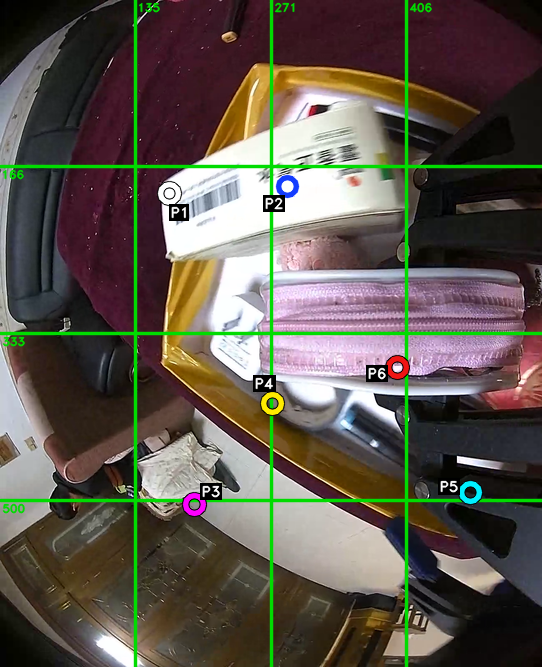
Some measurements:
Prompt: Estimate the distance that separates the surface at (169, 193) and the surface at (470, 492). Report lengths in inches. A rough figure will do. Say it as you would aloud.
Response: Six inches.

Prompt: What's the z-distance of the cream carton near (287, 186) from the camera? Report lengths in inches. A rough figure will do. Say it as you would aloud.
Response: Three inches.

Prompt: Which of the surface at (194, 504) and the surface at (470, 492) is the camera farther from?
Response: The surface at (194, 504).

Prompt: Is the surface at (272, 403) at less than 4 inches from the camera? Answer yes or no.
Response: No.

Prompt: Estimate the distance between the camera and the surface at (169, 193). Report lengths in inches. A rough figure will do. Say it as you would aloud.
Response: Four inches.

